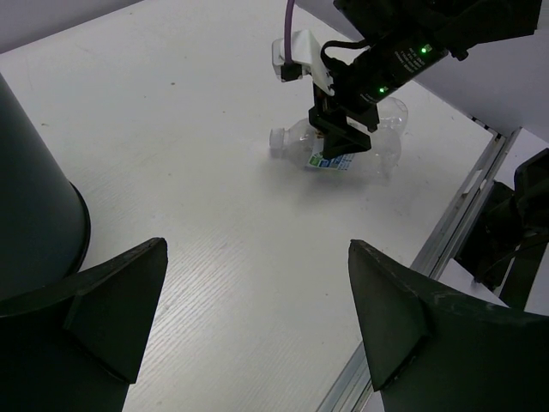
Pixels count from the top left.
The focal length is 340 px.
Operator: is the spot at pixel [86, 229] closer than 17 centimetres to the camera
Robot: No
Operator: Report the depth value at the spot at pixel [144, 191]. Round it.
Robot: 46 centimetres
Operator: What is the depth value of the spot at pixel [475, 68]? Round it.
Robot: 66 centimetres
Operator: I wonder if the spot at pixel [509, 210] is further away from the camera than the spot at pixel [450, 377].
Robot: Yes
Operator: Which has the larger distance to the camera, the spot at pixel [363, 335] or the spot at pixel [306, 57]?
Robot: The spot at pixel [306, 57]
